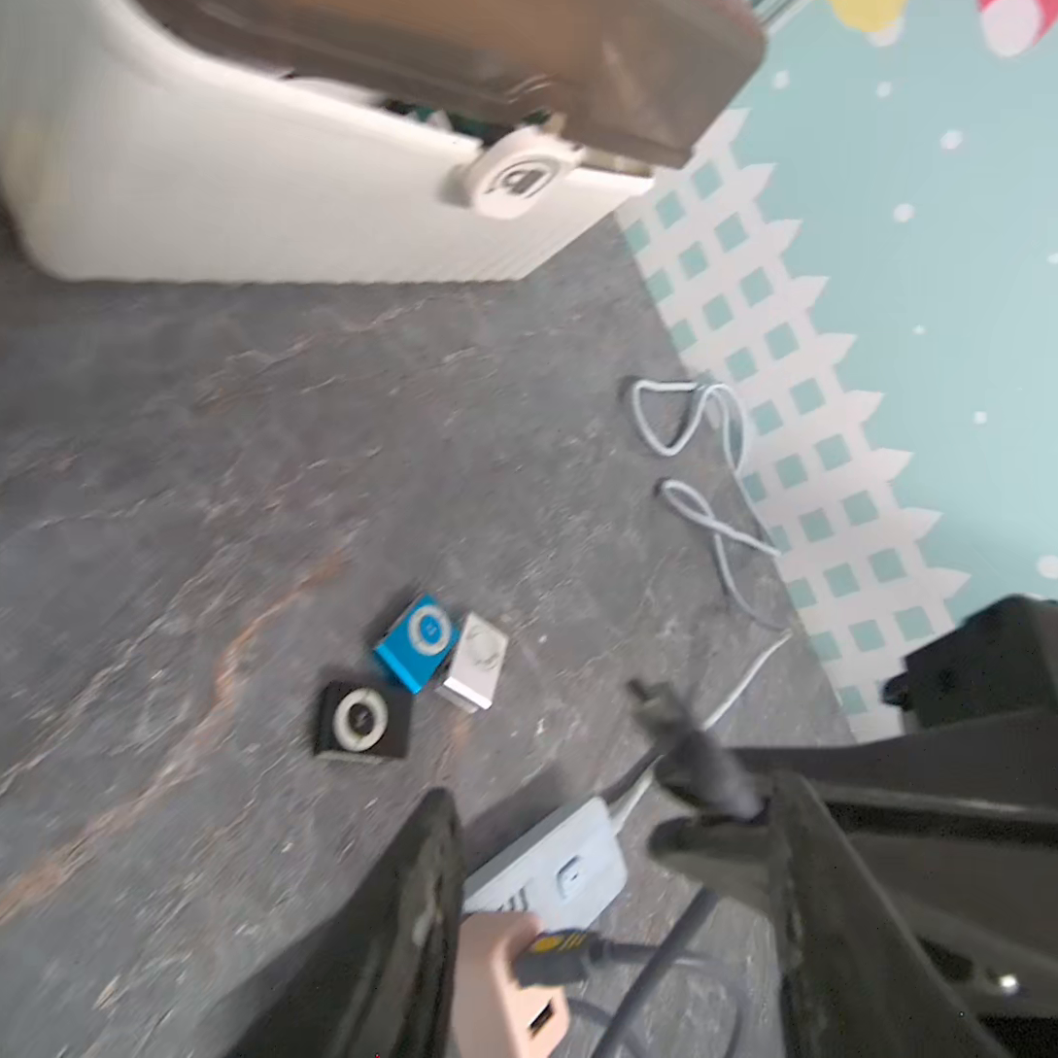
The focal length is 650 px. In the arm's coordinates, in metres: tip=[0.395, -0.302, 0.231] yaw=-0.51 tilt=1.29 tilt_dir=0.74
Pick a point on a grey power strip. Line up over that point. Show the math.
Grey power strip: pixel (562, 870)
Going straight down, the gripper lands at: (112, 934)
Gap right in the picture ≈ 0.169 m
Gap up in the picture ≈ 0.032 m
Picture right, in the arm's axes = (cos(yaw), sin(yaw)) = (cos(-0.51), sin(-0.51)) = (0.873, -0.488)
Picture up, in the arm's axes = (-sin(yaw), cos(yaw)) = (0.488, 0.873)
Move = gap right × picture right + gap up × picture up = 0.169 × (0.873, -0.488) + 0.032 × (0.488, 0.873) = (0.163, -0.055) m
Goal = tip + move = (0.395, -0.302) + (0.163, -0.055) = (0.558, -0.357) m
Length of the move = √(0.163² + (-0.055)²) = 0.172 m
Already lined up (within 0.02 m)? 0.172 ≥ 0.02, so no
